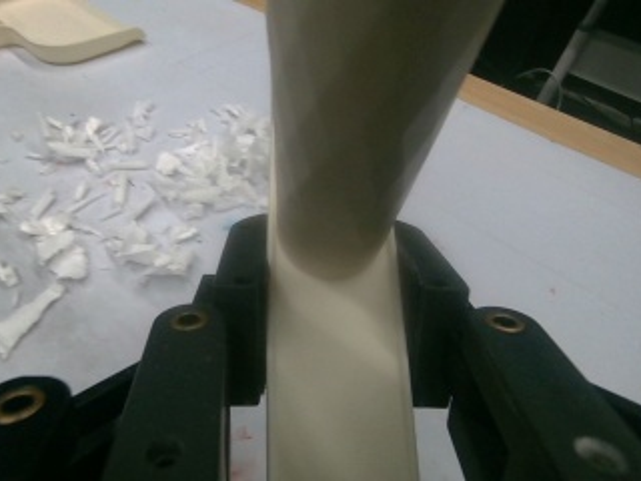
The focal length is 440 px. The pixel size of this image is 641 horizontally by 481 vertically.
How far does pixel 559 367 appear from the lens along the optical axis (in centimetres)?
6.4

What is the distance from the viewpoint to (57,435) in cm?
5.2

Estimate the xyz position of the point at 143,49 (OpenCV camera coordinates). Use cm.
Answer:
(-18.0, -19.4, 42.6)

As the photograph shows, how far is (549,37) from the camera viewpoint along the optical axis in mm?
1515

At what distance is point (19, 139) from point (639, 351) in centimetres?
43.9

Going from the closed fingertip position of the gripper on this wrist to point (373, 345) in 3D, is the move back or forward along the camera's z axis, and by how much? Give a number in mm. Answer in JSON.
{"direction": "back", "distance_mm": 31}

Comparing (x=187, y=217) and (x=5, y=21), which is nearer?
(x=187, y=217)

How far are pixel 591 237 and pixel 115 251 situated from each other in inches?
12.70

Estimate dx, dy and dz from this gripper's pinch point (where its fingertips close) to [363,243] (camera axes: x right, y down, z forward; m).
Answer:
(0.008, -0.006, -0.025)

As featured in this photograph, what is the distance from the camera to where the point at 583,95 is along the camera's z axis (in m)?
1.545

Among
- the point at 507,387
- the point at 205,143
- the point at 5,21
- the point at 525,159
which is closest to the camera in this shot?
the point at 507,387

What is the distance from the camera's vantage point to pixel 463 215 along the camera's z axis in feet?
1.049

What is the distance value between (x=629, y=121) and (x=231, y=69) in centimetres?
164.7

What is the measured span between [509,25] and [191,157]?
5.407 feet

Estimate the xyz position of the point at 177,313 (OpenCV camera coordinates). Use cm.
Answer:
(-2.4, 1.2, 7.3)

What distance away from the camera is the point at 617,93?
1475 millimetres

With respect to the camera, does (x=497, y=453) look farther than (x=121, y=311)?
No

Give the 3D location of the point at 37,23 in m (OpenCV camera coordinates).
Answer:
(-0.300, -0.230, 0.435)

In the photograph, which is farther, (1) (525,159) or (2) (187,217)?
(1) (525,159)

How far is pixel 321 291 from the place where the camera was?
8.8cm

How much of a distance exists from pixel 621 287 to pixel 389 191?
0.934ft

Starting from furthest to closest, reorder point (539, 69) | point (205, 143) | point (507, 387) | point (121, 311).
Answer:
point (539, 69)
point (205, 143)
point (121, 311)
point (507, 387)

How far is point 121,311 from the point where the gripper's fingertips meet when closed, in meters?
0.165

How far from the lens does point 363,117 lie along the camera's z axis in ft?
0.202

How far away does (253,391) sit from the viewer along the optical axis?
3.05 inches

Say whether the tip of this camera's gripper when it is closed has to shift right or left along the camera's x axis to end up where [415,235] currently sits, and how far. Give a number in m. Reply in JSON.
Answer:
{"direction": "right", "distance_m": 0.021}
